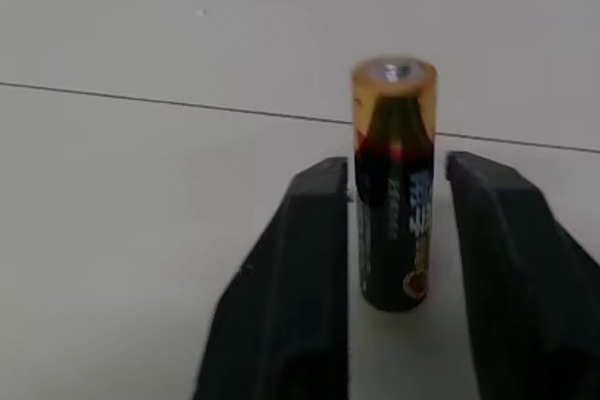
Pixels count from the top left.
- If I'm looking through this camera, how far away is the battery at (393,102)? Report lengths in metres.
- Somewhere near 0.084 metres.
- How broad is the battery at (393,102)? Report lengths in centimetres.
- 1.2 centimetres or so.
